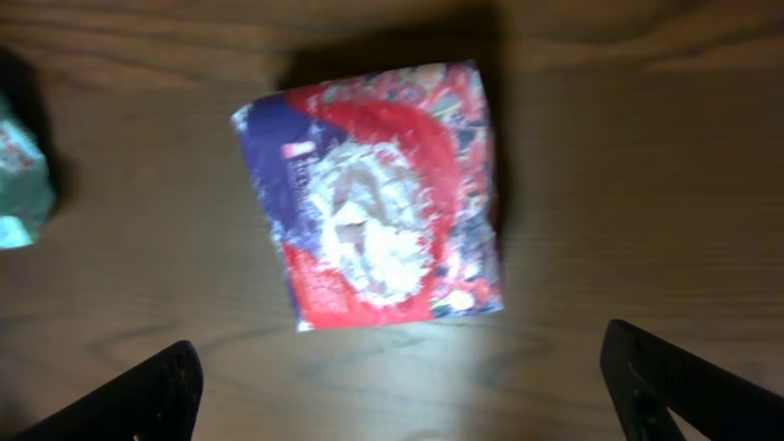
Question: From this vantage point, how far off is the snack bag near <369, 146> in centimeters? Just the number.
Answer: 17.6

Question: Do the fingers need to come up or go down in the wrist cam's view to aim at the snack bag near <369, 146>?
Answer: up

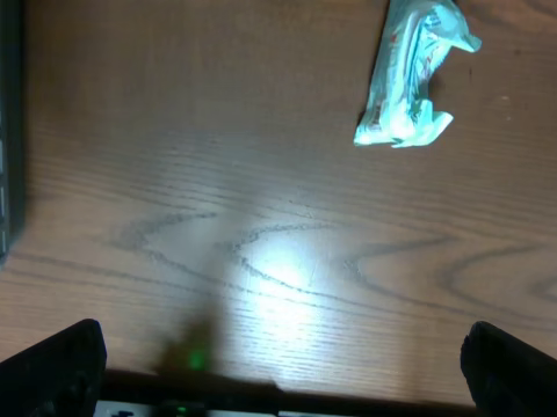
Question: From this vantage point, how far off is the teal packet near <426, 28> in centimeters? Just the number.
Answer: 24.7

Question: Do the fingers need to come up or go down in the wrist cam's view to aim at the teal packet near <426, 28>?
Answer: up

